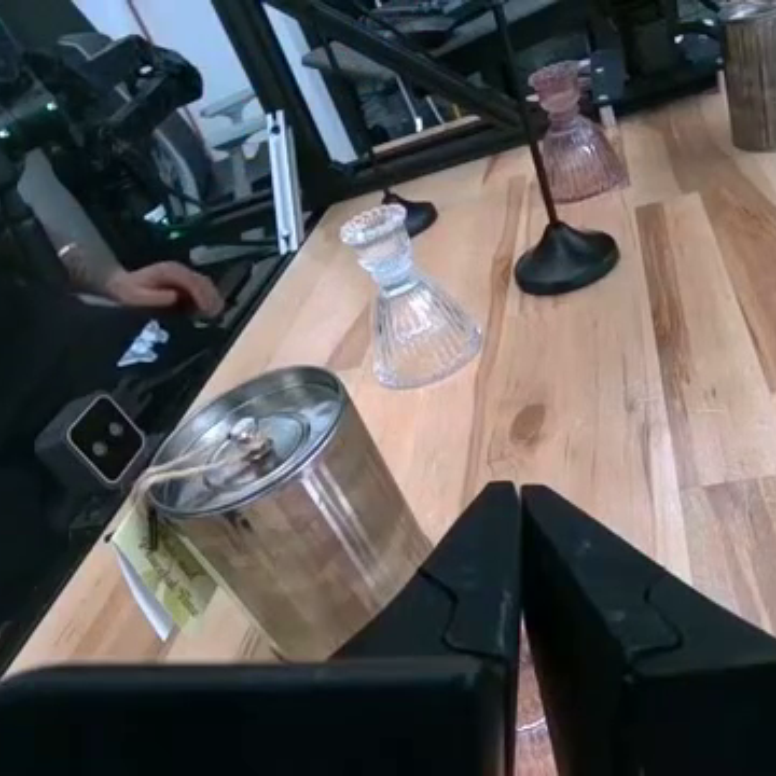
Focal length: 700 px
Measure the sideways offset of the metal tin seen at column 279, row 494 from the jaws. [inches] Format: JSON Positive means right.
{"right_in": -2.7}
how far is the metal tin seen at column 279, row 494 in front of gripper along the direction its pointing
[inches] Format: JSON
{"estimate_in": 3.8}
